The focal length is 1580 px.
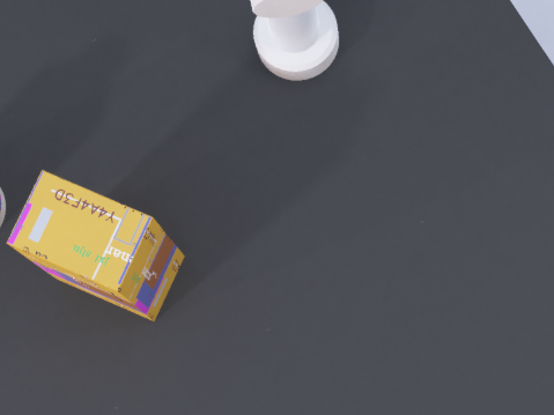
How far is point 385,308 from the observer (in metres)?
1.328

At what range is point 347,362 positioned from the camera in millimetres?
1322

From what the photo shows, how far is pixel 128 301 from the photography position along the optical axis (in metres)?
1.229

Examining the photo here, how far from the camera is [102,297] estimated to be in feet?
4.372

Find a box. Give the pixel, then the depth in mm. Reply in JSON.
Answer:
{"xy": [97, 245], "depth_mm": 1185}

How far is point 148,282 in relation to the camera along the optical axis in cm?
126.2

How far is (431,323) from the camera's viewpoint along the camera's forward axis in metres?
1.322

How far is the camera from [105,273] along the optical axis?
1.181 m
